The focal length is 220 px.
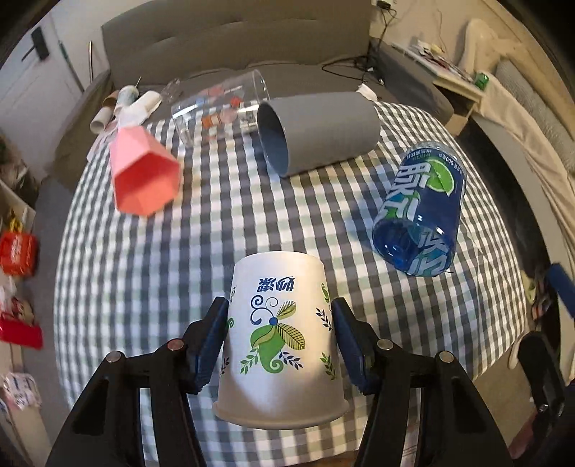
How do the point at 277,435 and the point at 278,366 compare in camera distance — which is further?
the point at 277,435

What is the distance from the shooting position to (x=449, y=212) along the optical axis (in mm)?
117

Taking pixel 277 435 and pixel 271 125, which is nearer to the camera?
pixel 277 435

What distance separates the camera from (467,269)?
0.165 metres

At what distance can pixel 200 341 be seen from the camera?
78 millimetres

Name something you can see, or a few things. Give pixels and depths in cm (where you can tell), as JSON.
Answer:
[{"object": "checkered table", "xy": [180, 259], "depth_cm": 16.9}, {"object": "blue plastic cup", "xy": [422, 212], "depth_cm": 11.5}, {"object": "pink cup", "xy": [142, 180], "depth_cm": 16.1}, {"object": "grey cup", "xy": [316, 131], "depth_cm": 15.1}, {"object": "white paper cup", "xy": [279, 334], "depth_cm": 8.5}, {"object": "clear glass", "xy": [219, 104]}]

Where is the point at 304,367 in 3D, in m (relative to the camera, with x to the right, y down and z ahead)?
(0.010, 0.049, 0.080)

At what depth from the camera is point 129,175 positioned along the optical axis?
0.142 metres

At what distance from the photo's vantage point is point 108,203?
0.190 meters

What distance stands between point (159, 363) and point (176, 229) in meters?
0.138

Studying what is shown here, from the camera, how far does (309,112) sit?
0.482ft

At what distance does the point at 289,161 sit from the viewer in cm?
16.0

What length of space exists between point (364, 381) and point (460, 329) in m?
0.161

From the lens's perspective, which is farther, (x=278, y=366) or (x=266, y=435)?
(x=266, y=435)

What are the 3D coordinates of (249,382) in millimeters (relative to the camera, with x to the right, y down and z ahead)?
(-12, 55, 77)

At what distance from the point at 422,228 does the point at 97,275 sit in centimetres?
27.1

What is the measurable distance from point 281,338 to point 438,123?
1.360ft

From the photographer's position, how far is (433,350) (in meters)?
0.139
